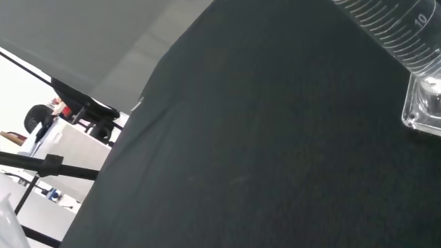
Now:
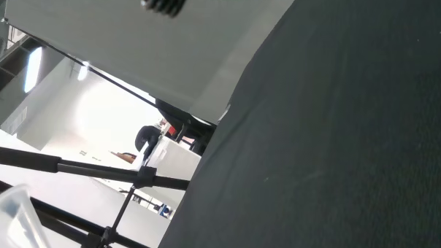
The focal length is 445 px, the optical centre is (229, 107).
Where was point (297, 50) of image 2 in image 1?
[218, 56]
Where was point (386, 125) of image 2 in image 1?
[304, 143]
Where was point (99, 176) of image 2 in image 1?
[0, 163]
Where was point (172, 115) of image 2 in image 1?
[70, 97]
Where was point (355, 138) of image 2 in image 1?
[278, 151]
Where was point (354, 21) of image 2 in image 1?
[275, 41]
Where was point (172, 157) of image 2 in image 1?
[68, 142]
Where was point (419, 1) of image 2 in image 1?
[333, 38]
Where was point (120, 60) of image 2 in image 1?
[17, 36]
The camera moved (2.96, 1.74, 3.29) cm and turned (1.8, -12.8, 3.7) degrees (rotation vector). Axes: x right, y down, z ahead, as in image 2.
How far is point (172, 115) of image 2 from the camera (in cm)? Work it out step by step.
Same point in image 1: (70, 97)
Lens distortion: small
Corrected for the turn = (70, 97) rotated by (-1.8, 12.8, -3.7) degrees = (176, 118)
Parallax in x = 176 - 172 = 4 px, too small to triangulate
Estimated depth ~ 403.5 cm
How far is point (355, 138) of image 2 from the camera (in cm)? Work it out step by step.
Same point in image 1: (278, 151)
Lens distortion: small
Corrected for the turn = (278, 151) rotated by (-1.8, 12.8, -3.7) degrees = (387, 161)
Parallax in x = 387 - 355 = 32 px
Pixels from centre = 387 - 229 = 158 px
Depth = (focal length * move right - pixels from centre * move ahead) / parallax = (445 * 2.96 - 158 * 3.29) / 32 = (1317.2 - 519.82) / 32 = 797.38 / 32 = 24.9 cm
